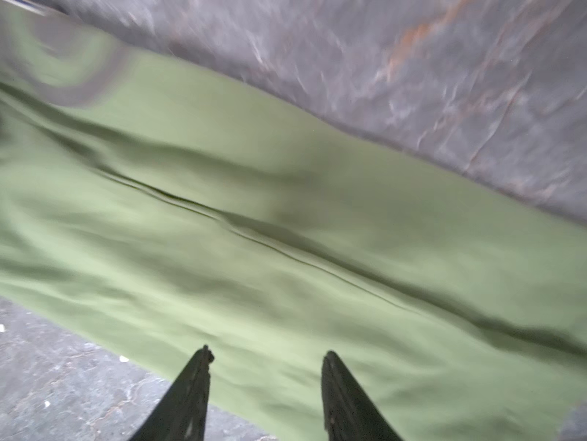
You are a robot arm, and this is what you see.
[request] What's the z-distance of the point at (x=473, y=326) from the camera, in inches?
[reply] That's 5.8 inches.
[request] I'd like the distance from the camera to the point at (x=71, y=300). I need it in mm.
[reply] I'd estimate 162 millimeters.
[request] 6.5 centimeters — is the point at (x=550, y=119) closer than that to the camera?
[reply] no
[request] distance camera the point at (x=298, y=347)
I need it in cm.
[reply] Maybe 15.7 centimeters.
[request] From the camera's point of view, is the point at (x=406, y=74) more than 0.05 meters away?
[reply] yes
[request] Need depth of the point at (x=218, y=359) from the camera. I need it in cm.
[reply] 16.4 centimeters or so.
